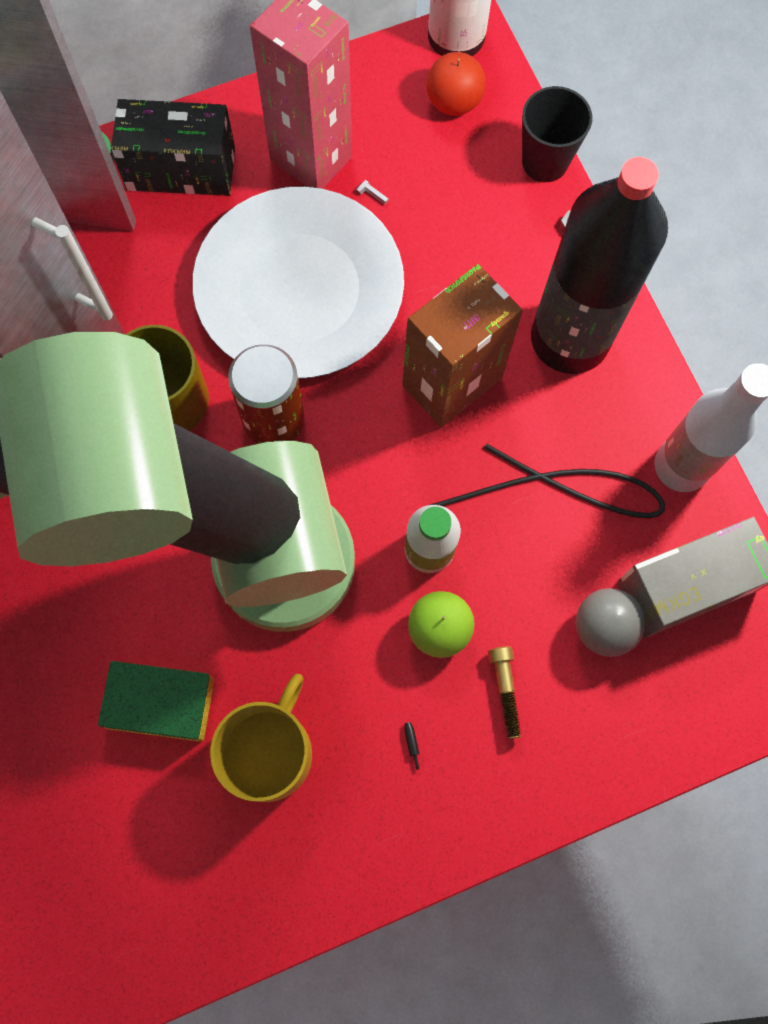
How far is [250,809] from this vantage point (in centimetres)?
103.1

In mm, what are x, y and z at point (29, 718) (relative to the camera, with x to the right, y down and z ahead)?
(-348, 203, 1051)

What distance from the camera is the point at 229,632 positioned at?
107.7cm

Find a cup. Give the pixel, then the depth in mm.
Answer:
(553,126), 1206 mm

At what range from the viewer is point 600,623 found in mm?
1021

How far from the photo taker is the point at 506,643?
42.42 inches

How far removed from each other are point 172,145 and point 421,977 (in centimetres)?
120.2

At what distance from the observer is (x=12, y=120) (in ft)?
2.61

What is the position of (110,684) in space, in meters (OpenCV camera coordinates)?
(-0.262, 0.165, 1.025)

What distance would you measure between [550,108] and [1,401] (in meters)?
0.77

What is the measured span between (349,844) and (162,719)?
215 mm

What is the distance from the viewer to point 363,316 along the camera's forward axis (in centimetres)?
116.2

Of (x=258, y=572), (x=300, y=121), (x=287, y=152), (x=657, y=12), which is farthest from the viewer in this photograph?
(x=657, y=12)

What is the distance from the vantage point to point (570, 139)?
1.20 metres

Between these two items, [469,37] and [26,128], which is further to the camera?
[469,37]

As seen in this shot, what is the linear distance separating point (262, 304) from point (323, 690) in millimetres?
424

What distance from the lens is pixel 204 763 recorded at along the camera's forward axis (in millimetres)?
1042

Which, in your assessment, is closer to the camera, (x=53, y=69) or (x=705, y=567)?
(x=53, y=69)

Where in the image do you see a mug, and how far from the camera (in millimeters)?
[263,749], 1042 millimeters
